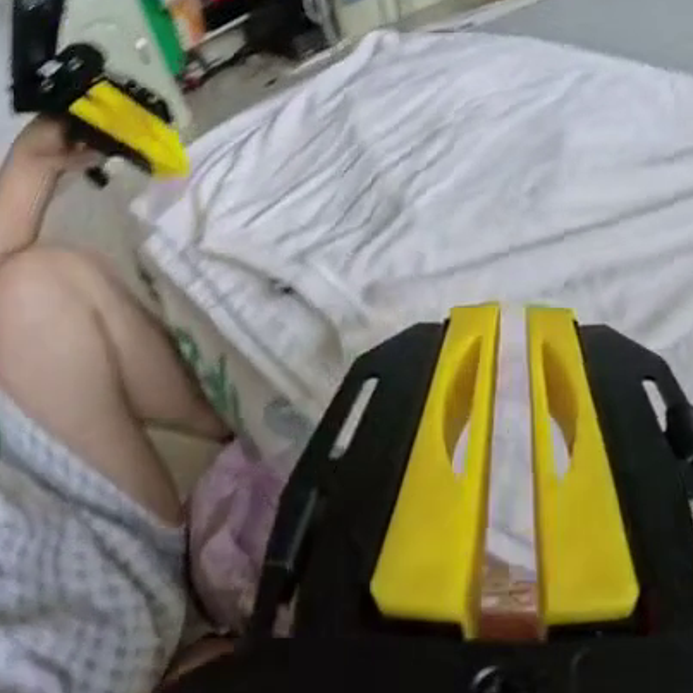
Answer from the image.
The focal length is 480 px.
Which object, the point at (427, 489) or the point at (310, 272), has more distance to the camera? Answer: The point at (310, 272).
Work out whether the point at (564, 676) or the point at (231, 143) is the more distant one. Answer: The point at (231, 143), it's more distant.
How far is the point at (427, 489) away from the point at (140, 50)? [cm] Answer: 214.3 cm
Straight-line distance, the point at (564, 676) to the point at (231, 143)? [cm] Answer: The distance is about 51.0 cm.
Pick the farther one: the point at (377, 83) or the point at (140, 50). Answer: Looks like the point at (140, 50).
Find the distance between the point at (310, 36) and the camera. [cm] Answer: 185.7 cm from the camera.
